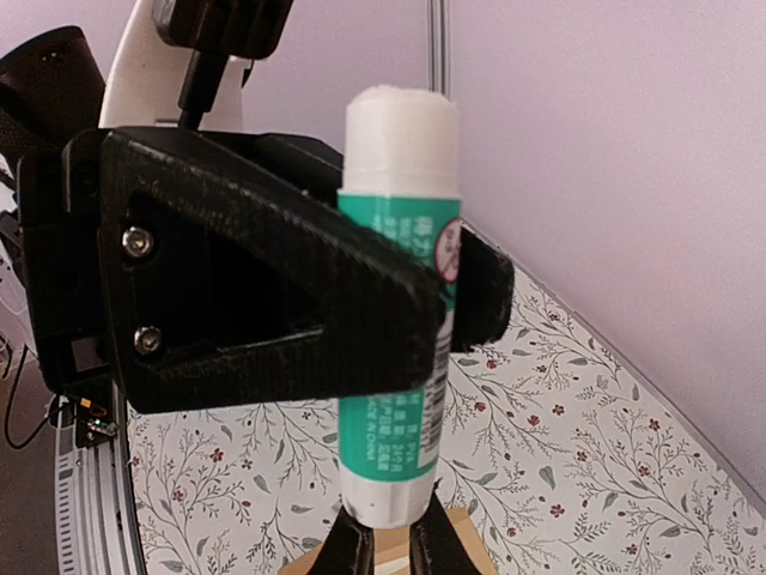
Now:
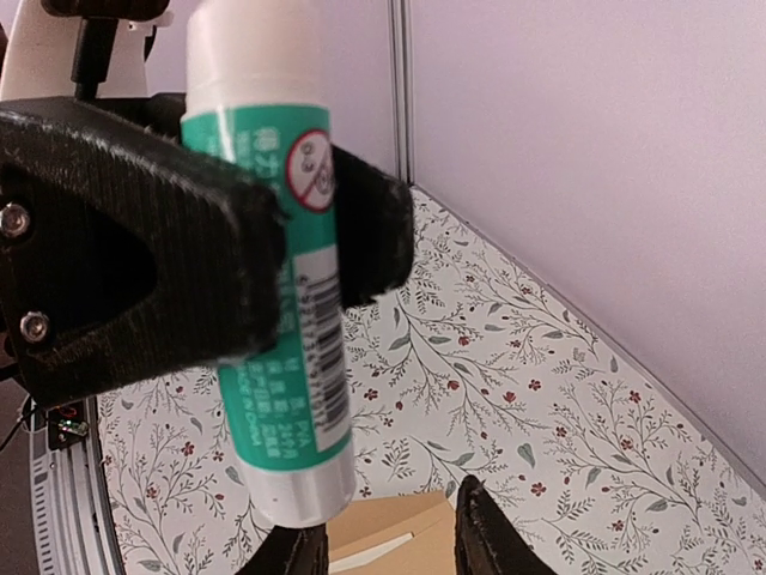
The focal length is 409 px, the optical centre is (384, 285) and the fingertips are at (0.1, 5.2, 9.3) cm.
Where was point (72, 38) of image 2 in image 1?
[181, 66]
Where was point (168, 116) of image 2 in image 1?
[293, 165]
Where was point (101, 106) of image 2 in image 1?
[228, 146]
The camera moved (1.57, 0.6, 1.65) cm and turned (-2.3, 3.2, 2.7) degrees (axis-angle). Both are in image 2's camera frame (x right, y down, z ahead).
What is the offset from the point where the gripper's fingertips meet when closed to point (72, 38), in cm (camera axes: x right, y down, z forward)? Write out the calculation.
Match in image 1: (181, 66)
Lens distortion: too large to triangulate
Depth: about 7.4 cm
Right of the camera: about -8.5 cm
Down from the camera: about -6.7 cm
From the fingertips = (right, down, depth) - fingertips = (-8.5, -6.7, 7.4) - (0.1, 5.2, 9.3) = (-8.6, -11.9, -1.9) cm
Is that point where the fingertips would close? no
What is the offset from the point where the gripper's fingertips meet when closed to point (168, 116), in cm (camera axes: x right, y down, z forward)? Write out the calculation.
Match in image 1: (293, 165)
Lens distortion: too large to triangulate
Depth: about 7.9 cm
Right of the camera: about -5.0 cm
Down from the camera: about -3.8 cm
From the fingertips = (right, down, depth) - fingertips = (-5.0, -3.8, 7.9) - (0.1, 5.2, 9.3) = (-5.1, -9.0, -1.4) cm
Is that point where the fingertips would close? no
